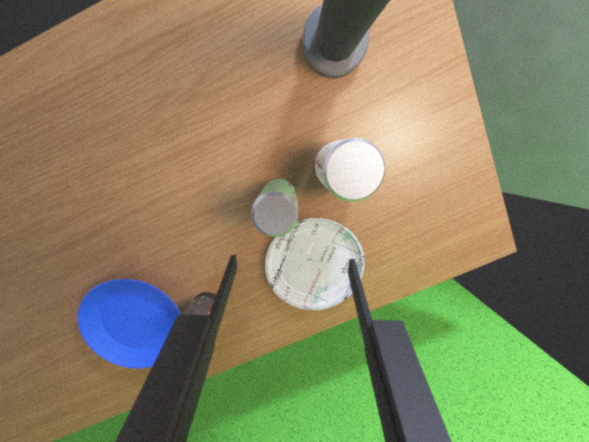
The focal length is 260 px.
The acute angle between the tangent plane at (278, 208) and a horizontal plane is 0°.
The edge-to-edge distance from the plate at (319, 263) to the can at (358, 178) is 2 inches.
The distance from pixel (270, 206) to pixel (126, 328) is 15 inches.
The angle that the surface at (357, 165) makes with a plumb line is 90°.
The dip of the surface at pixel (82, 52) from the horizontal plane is 0°.
